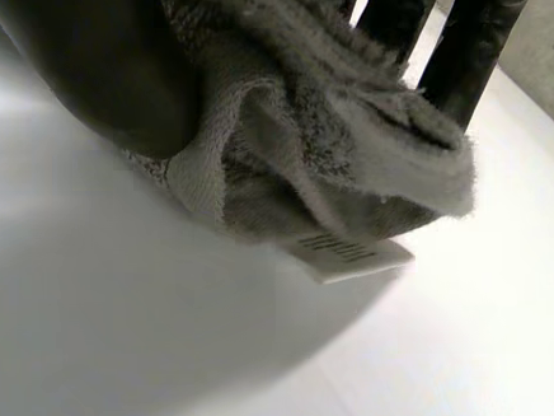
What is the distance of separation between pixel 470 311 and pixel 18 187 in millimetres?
165

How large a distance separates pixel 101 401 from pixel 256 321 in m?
0.046

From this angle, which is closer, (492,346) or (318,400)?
(318,400)

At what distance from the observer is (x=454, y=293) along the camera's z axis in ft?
0.656

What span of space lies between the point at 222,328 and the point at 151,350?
2.1 centimetres

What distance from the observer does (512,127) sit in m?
0.438

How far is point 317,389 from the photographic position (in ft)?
0.454

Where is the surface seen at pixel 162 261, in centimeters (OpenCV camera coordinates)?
(-3.1, 1.4, 13.6)

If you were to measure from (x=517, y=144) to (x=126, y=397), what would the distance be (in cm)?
38.8

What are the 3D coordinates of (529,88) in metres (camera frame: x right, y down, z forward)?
(0.294, -0.139, 0.574)

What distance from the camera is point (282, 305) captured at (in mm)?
148

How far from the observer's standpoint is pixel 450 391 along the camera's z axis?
0.549 feet

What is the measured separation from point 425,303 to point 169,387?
0.340 feet

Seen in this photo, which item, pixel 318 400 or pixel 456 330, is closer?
pixel 318 400

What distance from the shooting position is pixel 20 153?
0.132 metres

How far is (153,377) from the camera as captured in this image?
118 millimetres

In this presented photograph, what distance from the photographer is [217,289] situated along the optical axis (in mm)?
140

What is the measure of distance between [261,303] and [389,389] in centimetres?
4.7

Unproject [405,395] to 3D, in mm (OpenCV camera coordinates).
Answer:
(39, 56, 155)

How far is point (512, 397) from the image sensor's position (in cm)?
18.4
